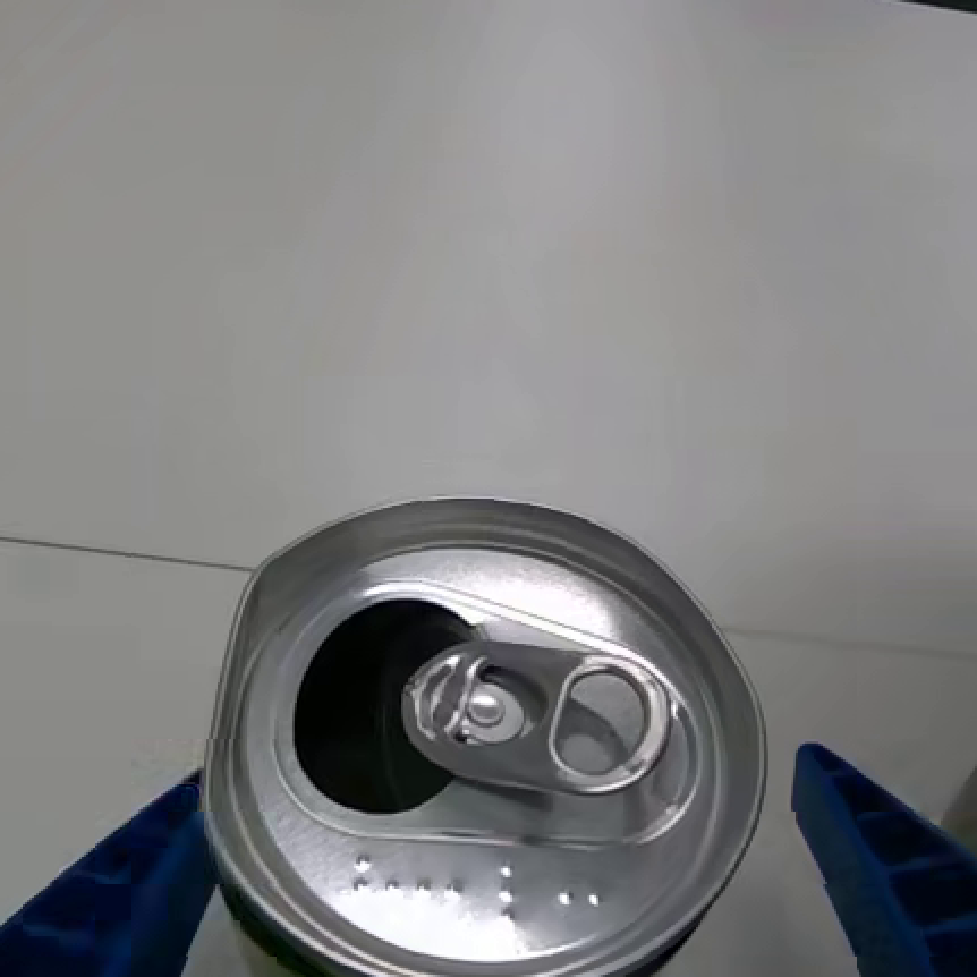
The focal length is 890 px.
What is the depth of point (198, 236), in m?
0.323
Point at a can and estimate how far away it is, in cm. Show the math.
Position in the image: (440, 817)
Edges: (229, 908), (763, 742)
Apparent size = √((763 − 229)² + (908 − 742)²) = 559 px
Real size ≈ 4.9 cm
Depth = focal length × real size ÷ apparent size = 890 × 4.9 ÷ 559 = 7.8 cm
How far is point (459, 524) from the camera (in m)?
0.100
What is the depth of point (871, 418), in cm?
30.0
